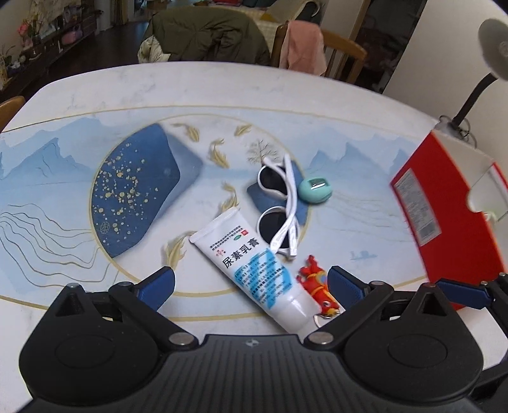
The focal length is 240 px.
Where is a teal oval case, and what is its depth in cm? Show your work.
Pixel: (315, 189)
Endpoints: (313, 178), (317, 204)
Size in the image = √((317 − 313)² + (204 − 178)²) = 26 px
Real size ≈ 2.9 cm
Distance = focal length × real size / size in the image = 240 × 2.9 / 26 = 26.8 cm
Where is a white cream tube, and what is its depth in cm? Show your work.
Pixel: (250, 263)
Endpoints: (241, 290), (275, 254)
Size in the image = √((275 − 241)² + (290 − 254)²) = 50 px
Real size ≈ 4.0 cm
Distance = focal length × real size / size in the image = 240 × 4.0 / 50 = 19.2 cm
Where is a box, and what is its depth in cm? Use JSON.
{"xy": [444, 203], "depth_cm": 21.0}
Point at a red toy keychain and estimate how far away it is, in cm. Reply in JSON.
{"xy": [317, 282], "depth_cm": 19.5}
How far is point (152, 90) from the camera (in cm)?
34.0
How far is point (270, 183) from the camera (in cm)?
26.0
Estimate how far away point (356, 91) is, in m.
0.48
